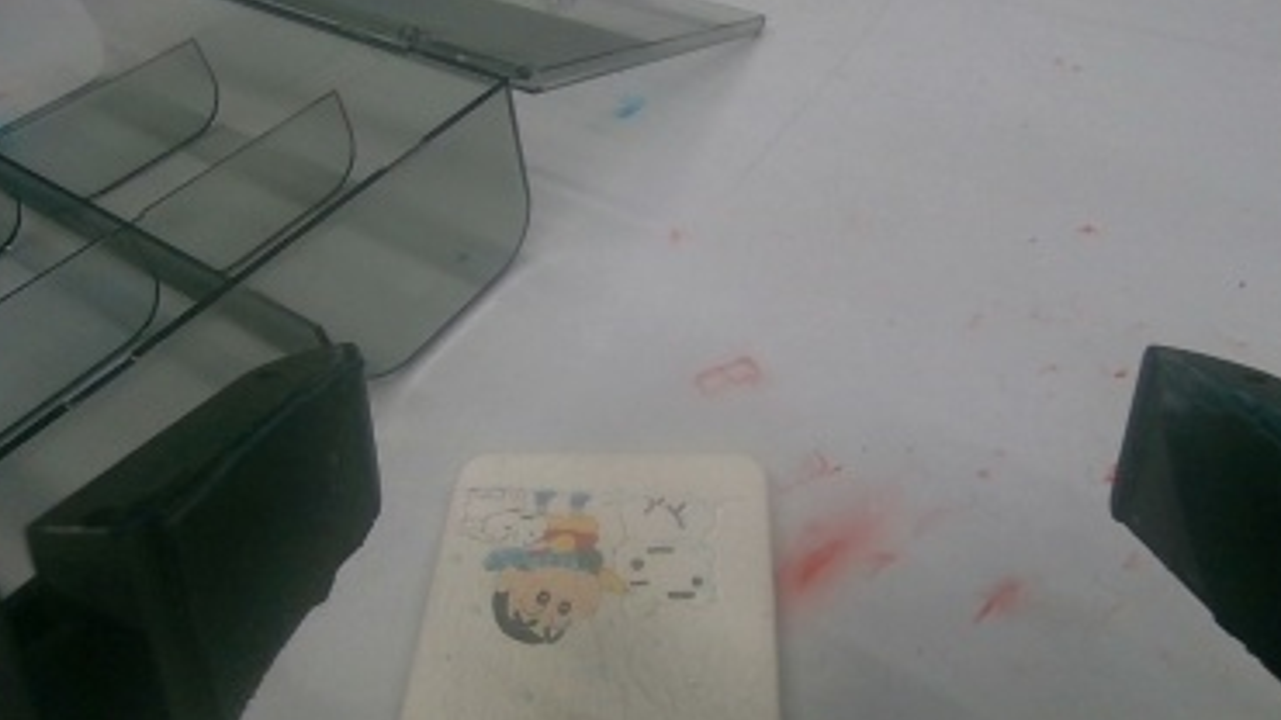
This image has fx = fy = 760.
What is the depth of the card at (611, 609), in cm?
12.5
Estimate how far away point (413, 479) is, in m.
0.144
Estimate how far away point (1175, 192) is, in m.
0.196
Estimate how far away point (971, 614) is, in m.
0.125
